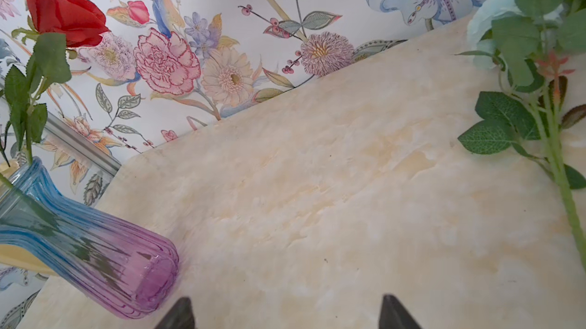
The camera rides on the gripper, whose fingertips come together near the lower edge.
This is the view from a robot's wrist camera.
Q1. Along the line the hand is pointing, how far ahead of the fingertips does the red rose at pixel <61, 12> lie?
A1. 23.2 centimetres ahead.

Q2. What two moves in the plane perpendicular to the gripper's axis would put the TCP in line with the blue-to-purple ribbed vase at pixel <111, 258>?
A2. Aligning the claw with the blue-to-purple ribbed vase at pixel <111, 258> in the end effector's frame takes 21.7 centimetres left and 20.5 centimetres down.

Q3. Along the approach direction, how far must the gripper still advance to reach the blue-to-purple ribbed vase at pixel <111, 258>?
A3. Approx. 22.0 centimetres.

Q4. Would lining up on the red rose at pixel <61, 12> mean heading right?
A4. nope

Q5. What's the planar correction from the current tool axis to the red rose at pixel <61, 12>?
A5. The alignment correction needed for the red rose at pixel <61, 12> in the end effector's frame is 20.2 centimetres left and 6.0 centimetres up.

